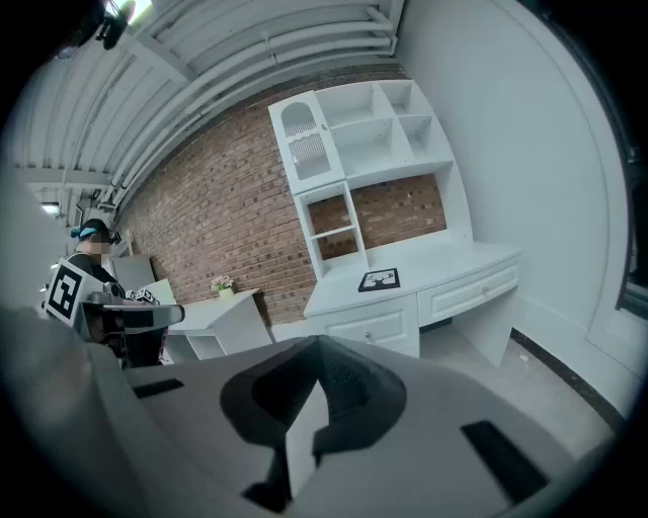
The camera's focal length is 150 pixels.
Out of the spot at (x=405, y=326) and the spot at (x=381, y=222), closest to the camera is the spot at (x=405, y=326).
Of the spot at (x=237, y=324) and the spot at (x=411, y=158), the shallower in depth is the spot at (x=411, y=158).
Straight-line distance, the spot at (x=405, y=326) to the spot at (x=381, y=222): 78.5 centimeters.
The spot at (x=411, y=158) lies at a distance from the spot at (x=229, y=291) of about 158.0 centimeters.
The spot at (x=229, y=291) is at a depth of 115.1 centimeters.
